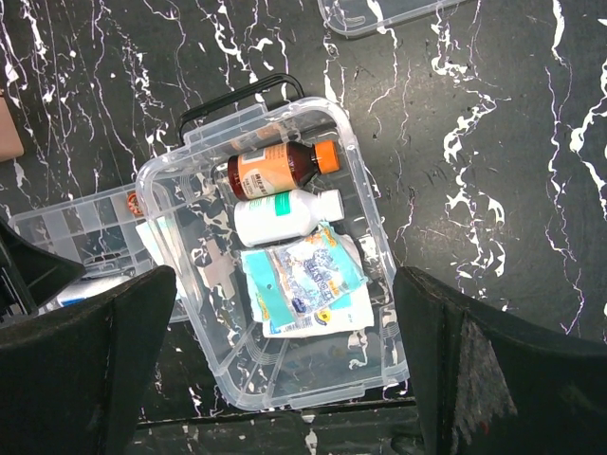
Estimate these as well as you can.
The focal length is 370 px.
the white bottle @ 285,215 real width: 4.2 cm
longest side of the brown bottle @ 279,168: 10.0 cm
the dark handle vs the white bottle @ 285,215 nearer: The dark handle
the brown bottle @ 279,168 grasp width: 4.1 cm
